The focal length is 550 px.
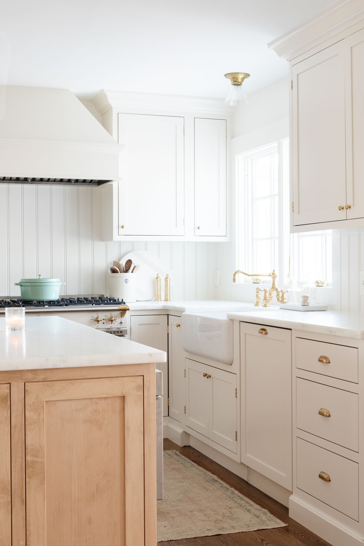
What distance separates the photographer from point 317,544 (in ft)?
7.81

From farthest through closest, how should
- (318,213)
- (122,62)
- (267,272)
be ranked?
(267,272)
(122,62)
(318,213)

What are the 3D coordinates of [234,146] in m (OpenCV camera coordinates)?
(0.42, -1.01, 4.43)

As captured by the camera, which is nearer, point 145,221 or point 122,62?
point 122,62

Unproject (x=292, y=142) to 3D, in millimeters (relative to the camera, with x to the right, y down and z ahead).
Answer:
(618, -730, 3102)

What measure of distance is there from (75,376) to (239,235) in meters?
3.02

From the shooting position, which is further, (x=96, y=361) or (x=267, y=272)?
(x=267, y=272)

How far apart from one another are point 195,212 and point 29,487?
3.08m

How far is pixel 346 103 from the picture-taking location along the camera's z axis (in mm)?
2662

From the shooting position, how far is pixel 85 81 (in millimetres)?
3883

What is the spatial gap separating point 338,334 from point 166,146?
8.15 ft

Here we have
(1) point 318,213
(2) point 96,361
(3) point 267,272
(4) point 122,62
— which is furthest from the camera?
(3) point 267,272

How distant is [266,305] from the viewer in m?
3.79

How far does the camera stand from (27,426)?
1567 mm

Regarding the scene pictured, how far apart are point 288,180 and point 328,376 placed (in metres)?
1.85

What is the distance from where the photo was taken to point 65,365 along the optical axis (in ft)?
5.06

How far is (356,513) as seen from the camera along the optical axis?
220 cm

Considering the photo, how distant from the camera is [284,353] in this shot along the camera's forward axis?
2.69 meters

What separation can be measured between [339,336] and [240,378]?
0.93 m

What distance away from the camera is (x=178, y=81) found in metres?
3.89

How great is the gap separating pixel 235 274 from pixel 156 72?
1489mm

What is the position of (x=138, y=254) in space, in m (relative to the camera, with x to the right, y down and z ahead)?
(-0.36, -0.16, 4.56)

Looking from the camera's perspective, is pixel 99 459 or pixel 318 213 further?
pixel 318 213
